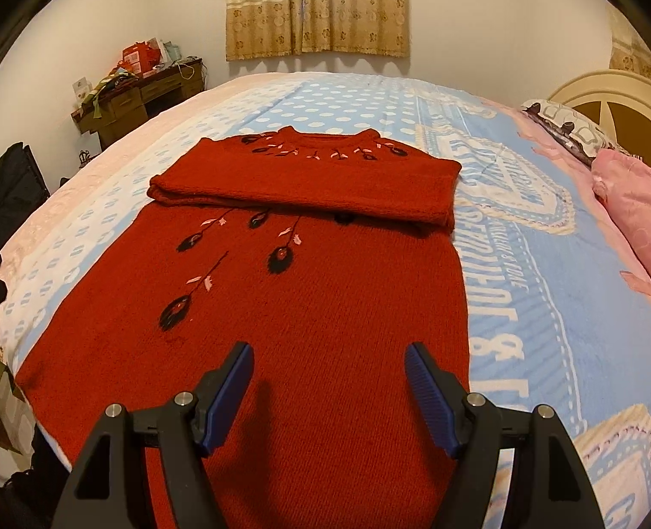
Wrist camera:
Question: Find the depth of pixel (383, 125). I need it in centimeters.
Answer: ~45.3 centimeters

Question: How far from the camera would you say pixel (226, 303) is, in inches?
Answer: ~6.6 inches

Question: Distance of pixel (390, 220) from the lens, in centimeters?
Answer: ~23.3 centimeters

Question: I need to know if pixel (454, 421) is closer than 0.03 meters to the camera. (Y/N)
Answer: N

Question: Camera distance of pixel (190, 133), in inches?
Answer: ~19.7 inches

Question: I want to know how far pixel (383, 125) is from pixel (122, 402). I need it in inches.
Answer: ~21.6 inches

